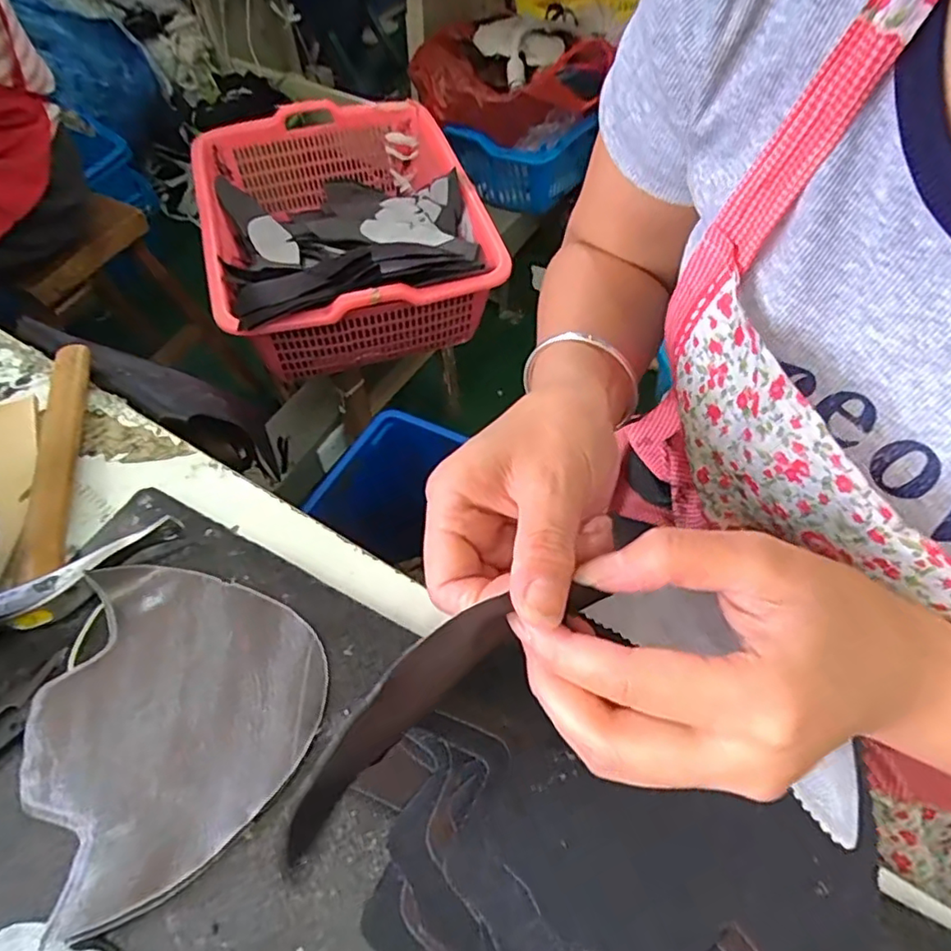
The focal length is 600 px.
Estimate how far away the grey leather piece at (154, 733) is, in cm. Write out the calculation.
Edges: (118, 566), (118, 926)
Real size ≈ 18.7 cm
Size in pixels = 926 - 566 = 360 px
Depth = focal length × real size / size in pixels = 600 × 18.7 / 360 = 31.2 cm
